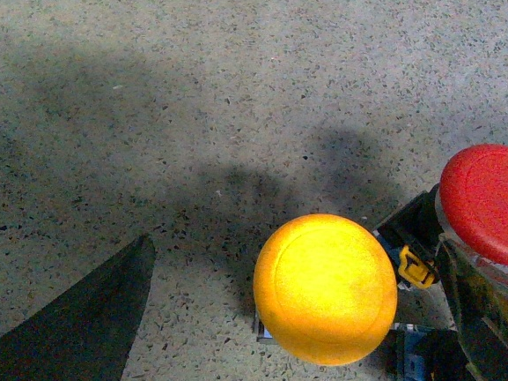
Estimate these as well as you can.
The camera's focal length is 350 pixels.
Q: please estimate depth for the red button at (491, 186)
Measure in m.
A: 0.100 meters
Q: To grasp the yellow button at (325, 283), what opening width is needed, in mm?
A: 36 millimeters
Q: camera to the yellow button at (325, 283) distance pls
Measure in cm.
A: 8.6 centimeters
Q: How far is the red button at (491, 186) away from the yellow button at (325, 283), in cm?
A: 5.7 centimeters
